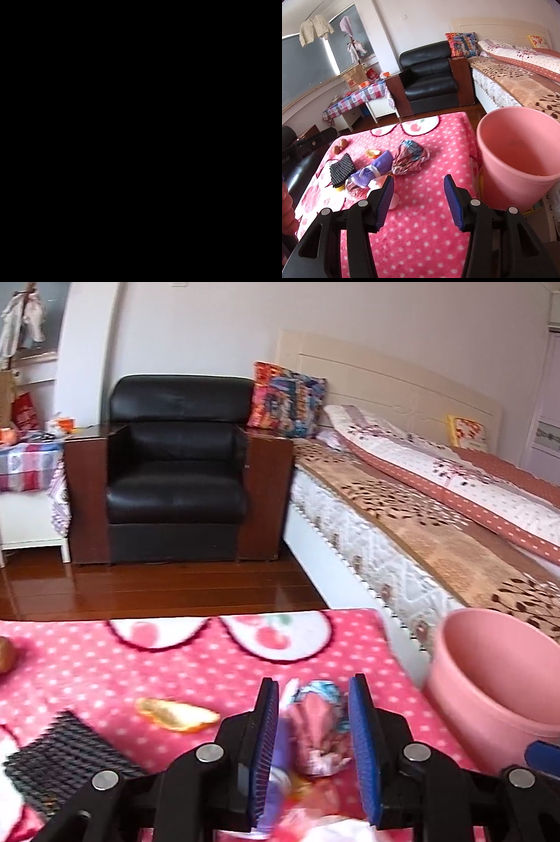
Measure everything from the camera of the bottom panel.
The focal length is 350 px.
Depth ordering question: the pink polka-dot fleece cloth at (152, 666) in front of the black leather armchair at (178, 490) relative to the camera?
yes
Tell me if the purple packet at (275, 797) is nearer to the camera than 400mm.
yes
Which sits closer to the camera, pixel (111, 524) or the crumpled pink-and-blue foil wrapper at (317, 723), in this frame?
crumpled pink-and-blue foil wrapper at (317, 723)
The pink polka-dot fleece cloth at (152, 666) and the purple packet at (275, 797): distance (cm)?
17.7
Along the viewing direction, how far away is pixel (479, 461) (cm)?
169.7
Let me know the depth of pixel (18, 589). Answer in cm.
115.4
